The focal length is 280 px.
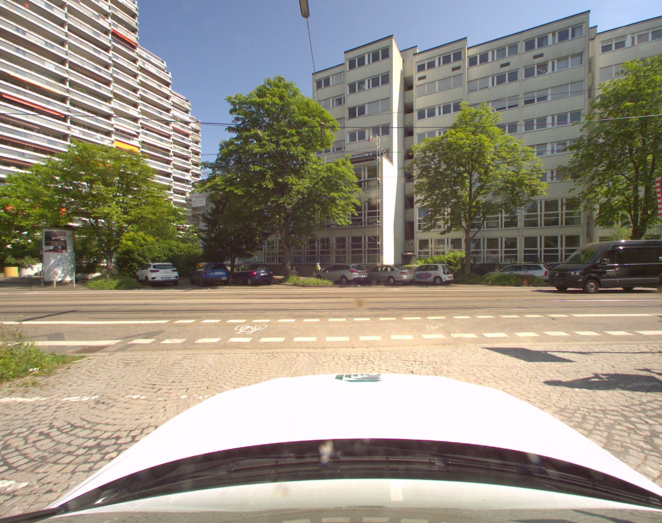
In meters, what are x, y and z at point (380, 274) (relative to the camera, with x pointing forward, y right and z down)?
(20.04, 3.60, 0.92)

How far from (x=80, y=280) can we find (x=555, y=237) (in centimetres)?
4726

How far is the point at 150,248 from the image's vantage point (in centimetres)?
2781

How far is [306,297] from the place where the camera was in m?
12.8

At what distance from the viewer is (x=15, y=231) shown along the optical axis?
120 feet

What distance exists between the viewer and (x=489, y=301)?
1065cm

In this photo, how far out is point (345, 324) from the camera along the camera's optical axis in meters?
7.47

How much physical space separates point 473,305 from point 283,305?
22.6 feet

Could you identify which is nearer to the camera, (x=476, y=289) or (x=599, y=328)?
(x=599, y=328)

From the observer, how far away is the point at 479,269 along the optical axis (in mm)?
24614

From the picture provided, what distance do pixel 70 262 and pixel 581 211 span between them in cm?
4395

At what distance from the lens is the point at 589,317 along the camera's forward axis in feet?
24.0

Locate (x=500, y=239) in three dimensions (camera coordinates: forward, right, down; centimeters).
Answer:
(2968, 1870, -242)

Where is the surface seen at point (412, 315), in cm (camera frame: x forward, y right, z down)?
(819, 245, 159)

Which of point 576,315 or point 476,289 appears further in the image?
point 476,289

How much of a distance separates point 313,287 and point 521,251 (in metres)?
24.0

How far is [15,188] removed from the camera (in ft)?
114

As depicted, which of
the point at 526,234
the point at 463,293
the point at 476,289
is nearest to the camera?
the point at 463,293

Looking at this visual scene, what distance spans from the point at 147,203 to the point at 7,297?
31.3ft

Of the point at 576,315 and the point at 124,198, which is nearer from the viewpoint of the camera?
the point at 576,315

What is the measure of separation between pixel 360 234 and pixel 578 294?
1871 cm

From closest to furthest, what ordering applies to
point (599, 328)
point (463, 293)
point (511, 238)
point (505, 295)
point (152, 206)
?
point (599, 328)
point (505, 295)
point (463, 293)
point (152, 206)
point (511, 238)

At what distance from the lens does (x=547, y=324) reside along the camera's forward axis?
6.72 meters
